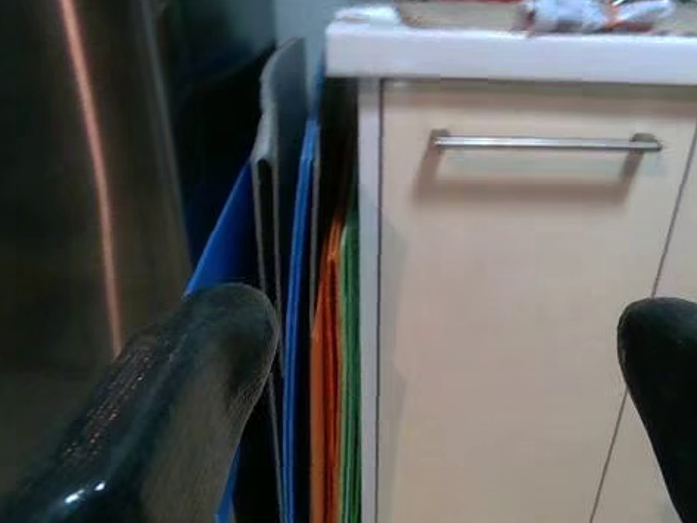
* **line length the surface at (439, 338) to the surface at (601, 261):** 7.3 in.
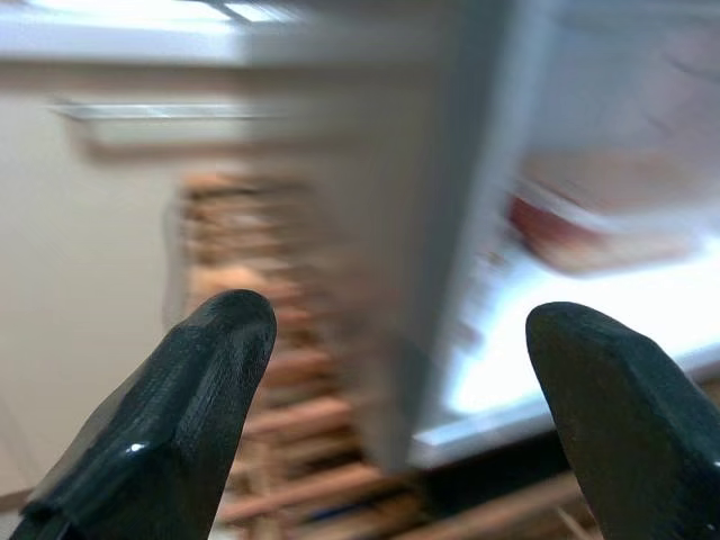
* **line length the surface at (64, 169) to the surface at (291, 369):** 14.4 in.
